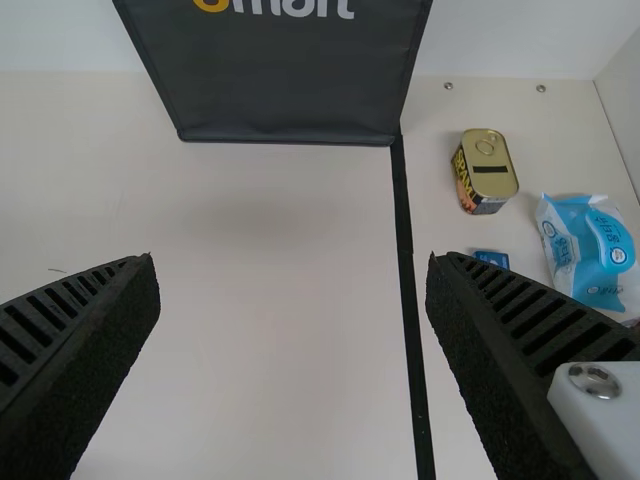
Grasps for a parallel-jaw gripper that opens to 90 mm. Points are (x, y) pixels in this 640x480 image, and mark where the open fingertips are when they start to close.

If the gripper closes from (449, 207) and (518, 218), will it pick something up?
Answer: No

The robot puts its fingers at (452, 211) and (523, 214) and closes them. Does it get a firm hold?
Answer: No

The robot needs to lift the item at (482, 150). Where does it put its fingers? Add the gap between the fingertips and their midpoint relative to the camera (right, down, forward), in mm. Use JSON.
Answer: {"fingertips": [[449, 190], [516, 198]], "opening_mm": 84, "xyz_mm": [203, -57, 491]}

